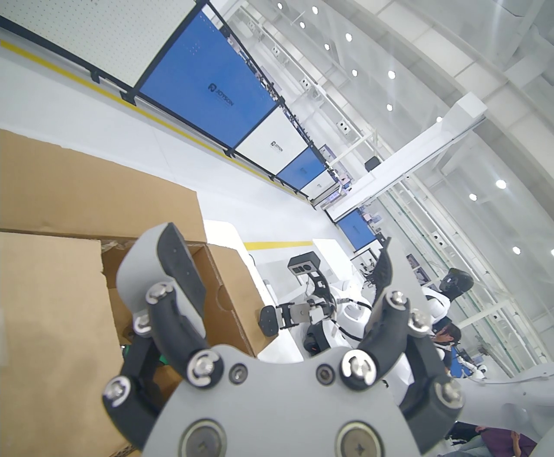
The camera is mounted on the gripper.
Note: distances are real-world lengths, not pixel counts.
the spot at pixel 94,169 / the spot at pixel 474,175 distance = 670 cm
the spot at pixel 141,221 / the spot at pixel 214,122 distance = 272 cm
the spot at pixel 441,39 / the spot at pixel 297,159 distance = 351 cm
